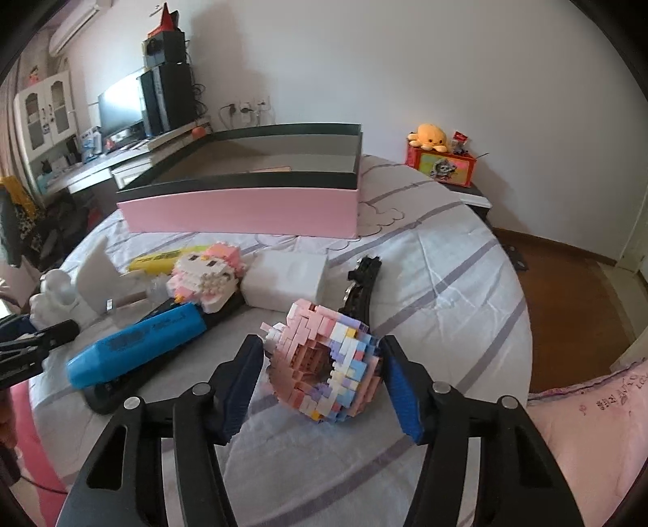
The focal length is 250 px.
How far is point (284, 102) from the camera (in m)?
1.041
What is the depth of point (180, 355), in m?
0.132
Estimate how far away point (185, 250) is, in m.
0.187
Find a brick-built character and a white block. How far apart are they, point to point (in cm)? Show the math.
Brick-built character: at (206, 275), depth ≈ 13.4 cm
White block: at (287, 279), depth ≈ 15.0 cm
Gap across the image ≈ 4.6 cm
Depth gap = 15.0 - 13.4 = 1.6 cm
Distance = √(gap across the image² + depth gap²) = √(4.6² + 1.6²) = 4.9 cm
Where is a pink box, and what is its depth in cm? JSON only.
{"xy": [243, 206], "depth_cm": 20.4}
